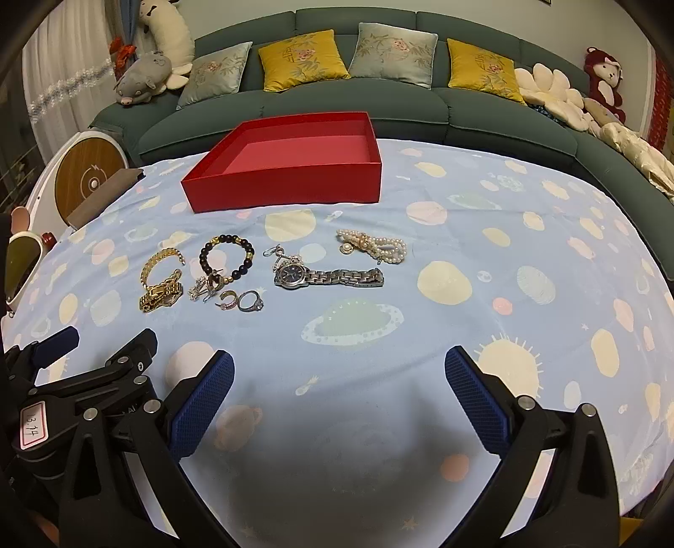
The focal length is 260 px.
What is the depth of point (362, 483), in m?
0.113
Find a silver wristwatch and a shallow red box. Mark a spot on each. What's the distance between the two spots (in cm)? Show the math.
Silver wristwatch: at (293, 275), depth ≈ 21.8 cm
Shallow red box: at (324, 157), depth ≈ 37.6 cm
Difference across the image ≈ 18.4 cm
Depth difference = 37.6 - 21.8 = 15.8 cm
Distance = sqrt(difference across the image^2 + depth difference^2) = sqrt(18.4^2 + 15.8^2) = 24.3 cm
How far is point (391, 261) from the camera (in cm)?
22.3
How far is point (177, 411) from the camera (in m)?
0.062
